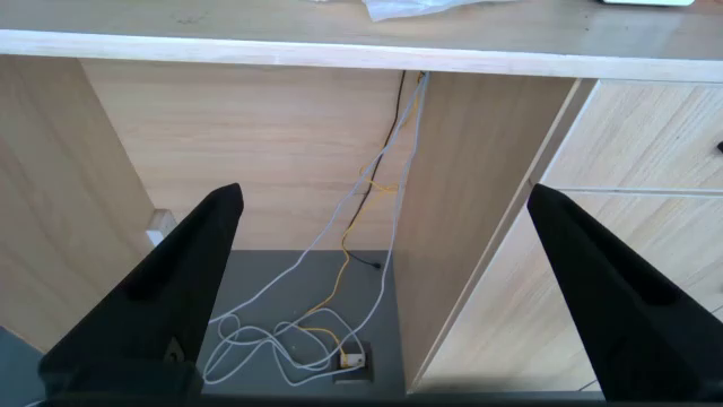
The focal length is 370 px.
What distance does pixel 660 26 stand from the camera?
0.330 meters

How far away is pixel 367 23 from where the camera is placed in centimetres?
28.5

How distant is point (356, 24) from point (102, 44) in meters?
0.173

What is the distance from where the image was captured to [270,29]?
0.895 ft

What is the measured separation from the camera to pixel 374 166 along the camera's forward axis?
1.000m

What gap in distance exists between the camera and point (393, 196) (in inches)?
42.70

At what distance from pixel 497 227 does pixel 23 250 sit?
779mm

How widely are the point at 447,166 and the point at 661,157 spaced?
0.354m

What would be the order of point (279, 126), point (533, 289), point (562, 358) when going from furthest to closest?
point (279, 126)
point (562, 358)
point (533, 289)

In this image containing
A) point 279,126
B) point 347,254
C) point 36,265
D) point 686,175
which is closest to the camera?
point 686,175

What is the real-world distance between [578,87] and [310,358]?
964 mm

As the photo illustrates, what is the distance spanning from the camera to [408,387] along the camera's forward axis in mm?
980

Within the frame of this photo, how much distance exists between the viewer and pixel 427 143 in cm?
81.9

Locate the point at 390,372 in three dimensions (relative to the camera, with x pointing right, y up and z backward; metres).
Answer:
(0.075, -0.443, -1.051)

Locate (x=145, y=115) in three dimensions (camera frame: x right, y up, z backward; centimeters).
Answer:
(-51.0, 22.4, -88.4)

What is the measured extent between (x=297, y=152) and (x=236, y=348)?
58.1cm

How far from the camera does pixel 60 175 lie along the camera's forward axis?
2.412 ft

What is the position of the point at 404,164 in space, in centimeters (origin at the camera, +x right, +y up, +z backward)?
(11.0, 12.4, -99.9)

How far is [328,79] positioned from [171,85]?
0.345 m

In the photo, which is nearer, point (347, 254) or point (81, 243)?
point (81, 243)

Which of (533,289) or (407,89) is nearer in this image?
(533,289)

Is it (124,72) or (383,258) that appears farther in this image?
(383,258)

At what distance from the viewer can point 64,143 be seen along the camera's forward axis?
0.745 m
